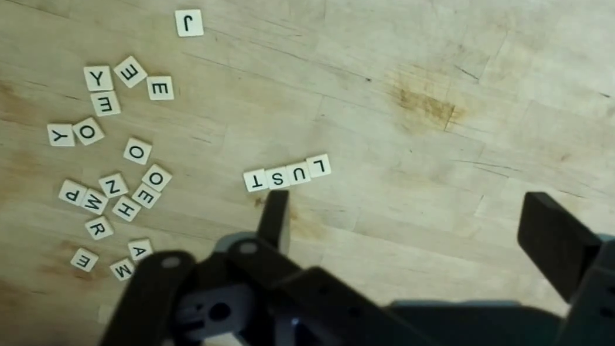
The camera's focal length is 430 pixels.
Compute the depth of the loose tiles seen at x=136, y=150 in camera coordinates. (Unit: centimetres) A rough figure will do.
=> 36
How far back from the lens is the spot at pixel x=12, y=167 (centimetres)? A rough figure will do.
=> 37
From where this photo was taken, how far away is the table seen at x=500, y=95 (centimetres)? A rough figure will do.
=> 35
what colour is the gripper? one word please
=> black
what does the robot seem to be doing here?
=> it seems to be arranging letter tiles to spell out a word.
Range to the spot at pixel x=575, y=311 (centimetres)? A rough figure will do.
=> 8
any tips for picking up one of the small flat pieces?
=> grip it gently by its opposite edges and avoid bumping the pieces next to it.
